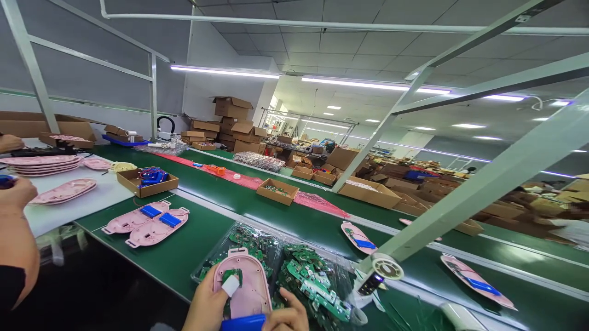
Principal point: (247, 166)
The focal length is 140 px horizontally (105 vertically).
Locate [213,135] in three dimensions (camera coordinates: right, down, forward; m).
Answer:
(-0.722, -0.881, 3.099)

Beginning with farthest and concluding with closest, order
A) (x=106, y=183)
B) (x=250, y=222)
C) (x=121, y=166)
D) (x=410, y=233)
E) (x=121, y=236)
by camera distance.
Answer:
(x=121, y=166), (x=106, y=183), (x=250, y=222), (x=121, y=236), (x=410, y=233)

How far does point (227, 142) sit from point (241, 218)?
2.712 metres

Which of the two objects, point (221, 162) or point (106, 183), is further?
point (221, 162)

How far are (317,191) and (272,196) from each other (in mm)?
565

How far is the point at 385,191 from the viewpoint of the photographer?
1.215 metres

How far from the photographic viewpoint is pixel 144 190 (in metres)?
0.617

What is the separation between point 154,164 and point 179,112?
2010 millimetres

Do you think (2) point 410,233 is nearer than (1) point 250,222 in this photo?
Yes

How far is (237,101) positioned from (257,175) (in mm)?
2289

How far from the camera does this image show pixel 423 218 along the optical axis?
0.389m

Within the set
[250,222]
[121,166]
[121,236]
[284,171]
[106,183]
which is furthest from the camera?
[284,171]

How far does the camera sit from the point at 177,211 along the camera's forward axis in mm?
562

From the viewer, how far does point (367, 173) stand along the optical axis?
3864 millimetres

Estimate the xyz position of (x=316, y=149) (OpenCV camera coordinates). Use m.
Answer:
(1.724, -0.549, 3.587)

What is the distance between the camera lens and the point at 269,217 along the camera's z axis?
1226 mm

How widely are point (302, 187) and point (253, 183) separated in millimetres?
506

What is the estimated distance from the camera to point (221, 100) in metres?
2.644

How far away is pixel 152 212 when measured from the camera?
541mm

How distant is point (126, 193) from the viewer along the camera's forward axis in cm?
64.0

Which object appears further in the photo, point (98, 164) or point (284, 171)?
point (284, 171)

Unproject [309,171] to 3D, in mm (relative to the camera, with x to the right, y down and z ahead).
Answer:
(594, 66, 1388)

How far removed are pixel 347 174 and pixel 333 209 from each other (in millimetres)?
437
